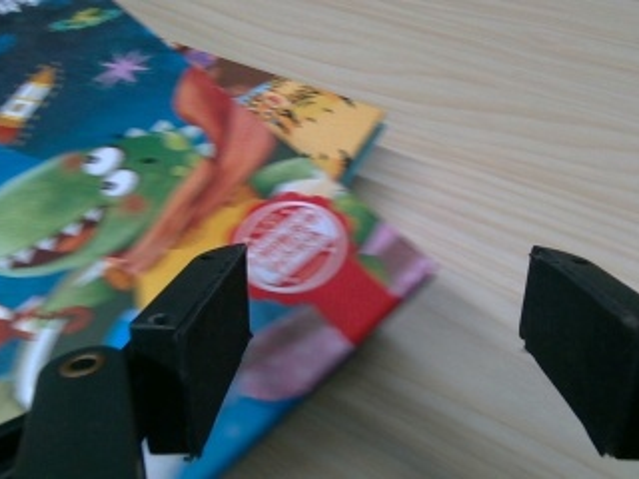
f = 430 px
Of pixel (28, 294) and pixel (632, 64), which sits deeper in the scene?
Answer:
It's pixel (632, 64).
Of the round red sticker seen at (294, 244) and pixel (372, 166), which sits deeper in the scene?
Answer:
It's pixel (372, 166).
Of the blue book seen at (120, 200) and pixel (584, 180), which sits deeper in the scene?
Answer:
It's pixel (584, 180).
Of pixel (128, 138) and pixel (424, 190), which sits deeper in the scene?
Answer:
It's pixel (424, 190).
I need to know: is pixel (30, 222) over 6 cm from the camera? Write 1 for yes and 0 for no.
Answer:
1
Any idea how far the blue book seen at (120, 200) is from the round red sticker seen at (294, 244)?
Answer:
About 5.3 cm.
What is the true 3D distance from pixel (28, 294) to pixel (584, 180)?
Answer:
Around 19.3 cm.
